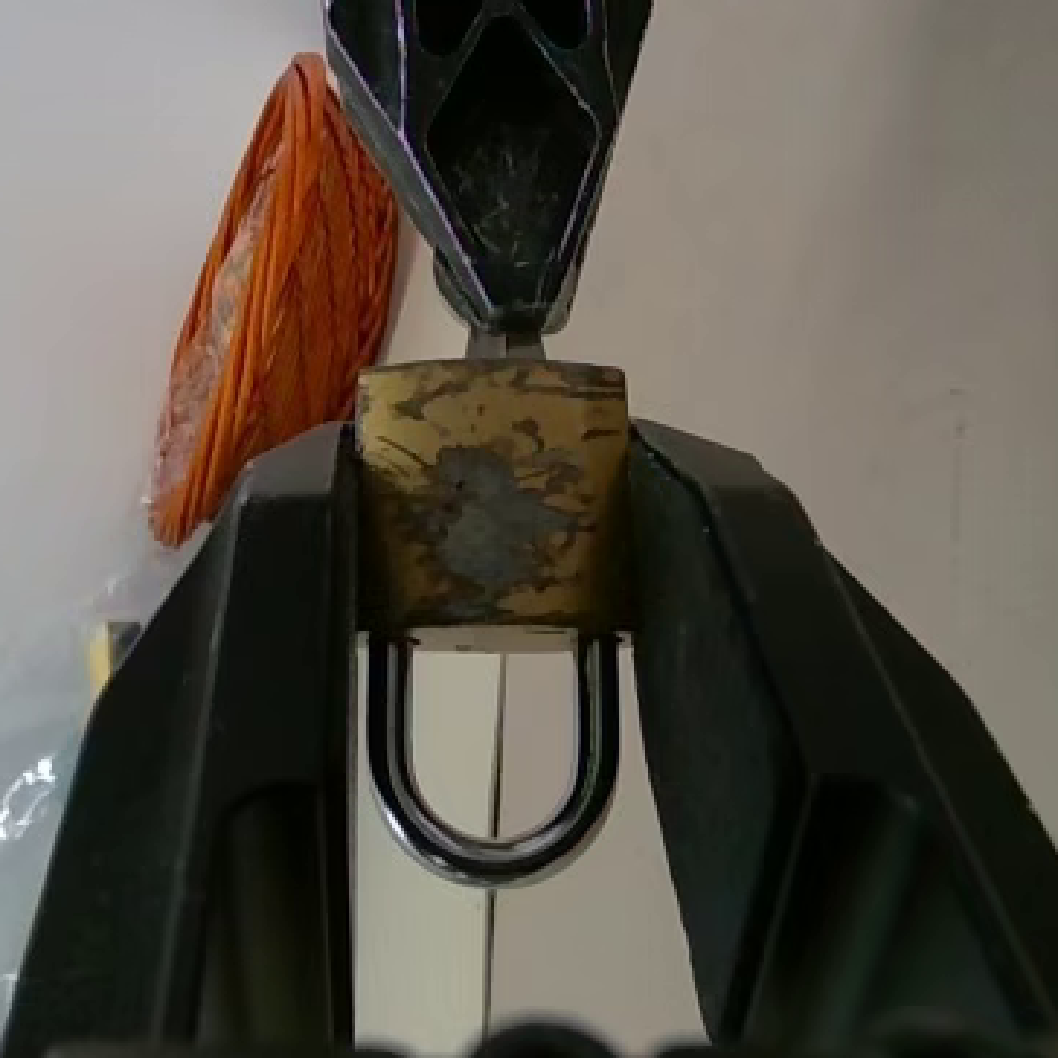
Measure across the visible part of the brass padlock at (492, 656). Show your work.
Actual span ≈ 4.3 cm
Endpoints: (492, 361), (492, 885)
Span in pixels = 885 − 361 = 524 px
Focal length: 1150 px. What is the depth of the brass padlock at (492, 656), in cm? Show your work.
Distance from the camera = focal length × actual span / span in pixels = 1150 × 4.3 / 524 = 9.4 cm
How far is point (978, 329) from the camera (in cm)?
19.4
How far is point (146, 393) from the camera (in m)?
0.729
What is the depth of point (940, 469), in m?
0.193
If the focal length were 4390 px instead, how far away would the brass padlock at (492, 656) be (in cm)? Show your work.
Distance from the camera = focal length × actual span / span in pixels = 4390 × 4.3 / 524 = 36.0 cm
